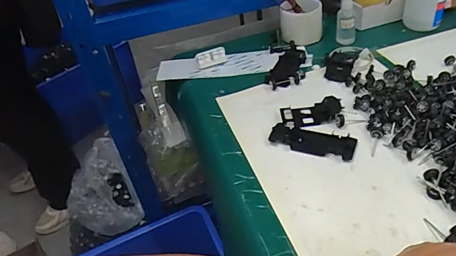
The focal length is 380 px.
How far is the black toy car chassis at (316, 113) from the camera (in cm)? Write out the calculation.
Edges: (279, 111), (341, 111)
Physical size ≈ 9.9 cm
Apparent size = 341 - 279 = 62 px
Depth = focal length · physical size / apparent size = 380 · 9.9 / 62 = 60.7 cm
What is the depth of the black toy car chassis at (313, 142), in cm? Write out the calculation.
Edges: (269, 133), (354, 151)
Physical size ≈ 12.7 cm
Apparent size = √((354 - 269)² + (151 - 133)²) = 87 px
Depth = focal length · physical size / apparent size = 380 · 12.7 / 87 = 55.5 cm
